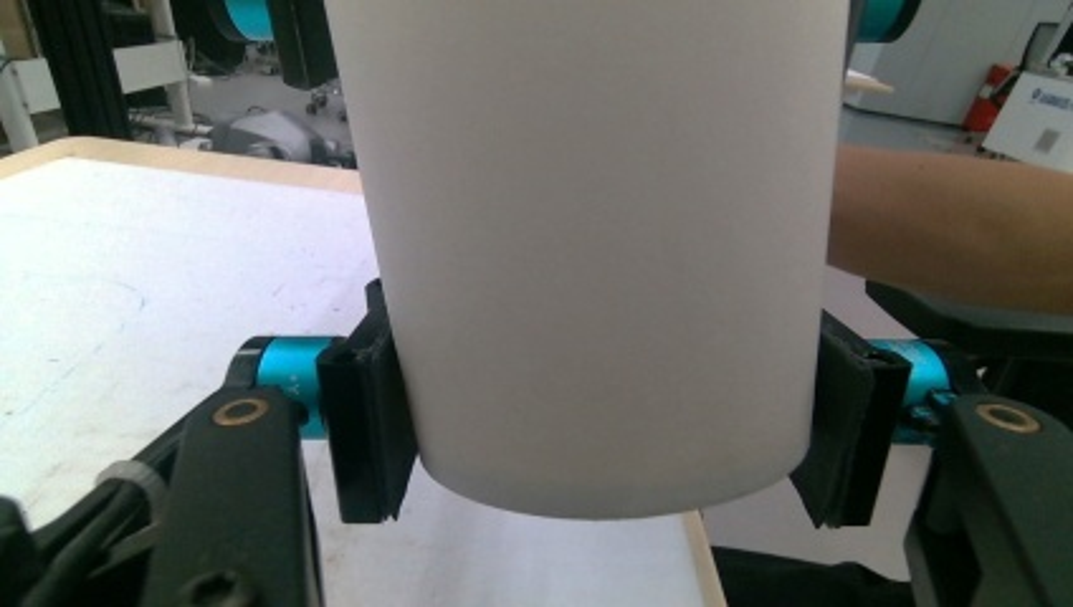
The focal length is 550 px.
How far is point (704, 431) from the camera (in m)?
0.067
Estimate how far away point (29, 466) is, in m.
0.224
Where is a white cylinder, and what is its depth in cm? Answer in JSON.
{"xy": [593, 135], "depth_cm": 5.5}
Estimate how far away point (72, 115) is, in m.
1.104
